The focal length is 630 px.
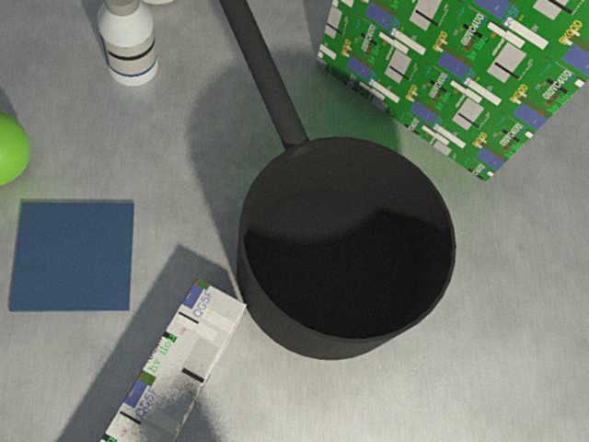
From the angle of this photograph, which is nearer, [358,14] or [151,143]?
[358,14]

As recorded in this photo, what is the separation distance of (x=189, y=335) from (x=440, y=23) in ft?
1.06

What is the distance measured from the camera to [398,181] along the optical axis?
545mm

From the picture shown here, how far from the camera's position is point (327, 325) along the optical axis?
0.55m

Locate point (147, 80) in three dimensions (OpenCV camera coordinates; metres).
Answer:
(-0.147, -0.141, 0.620)

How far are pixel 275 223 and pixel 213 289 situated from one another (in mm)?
99

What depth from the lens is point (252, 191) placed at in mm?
491

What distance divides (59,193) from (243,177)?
0.17 meters

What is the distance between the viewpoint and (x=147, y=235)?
563 mm

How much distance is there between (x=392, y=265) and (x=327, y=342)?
142mm

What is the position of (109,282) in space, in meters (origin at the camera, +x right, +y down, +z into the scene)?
(-0.162, 0.053, 0.538)

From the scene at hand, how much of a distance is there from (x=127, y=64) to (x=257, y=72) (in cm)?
14.5

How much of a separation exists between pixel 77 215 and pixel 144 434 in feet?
0.68

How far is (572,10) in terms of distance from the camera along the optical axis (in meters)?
0.43

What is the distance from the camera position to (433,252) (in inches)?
21.02

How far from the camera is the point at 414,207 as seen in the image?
549mm

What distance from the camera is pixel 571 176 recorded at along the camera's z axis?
0.65 meters

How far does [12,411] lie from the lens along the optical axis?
0.49 m

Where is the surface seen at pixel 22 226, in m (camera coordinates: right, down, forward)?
(-0.243, 0.005, 0.545)
